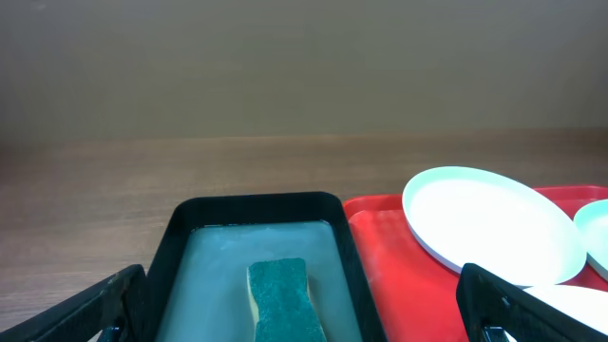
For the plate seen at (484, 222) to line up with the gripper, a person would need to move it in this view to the left.
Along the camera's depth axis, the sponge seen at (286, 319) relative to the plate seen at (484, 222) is closer.
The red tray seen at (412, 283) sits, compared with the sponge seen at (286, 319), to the right in the photo.
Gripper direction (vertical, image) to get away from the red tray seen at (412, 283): up.
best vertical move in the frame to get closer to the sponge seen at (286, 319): down
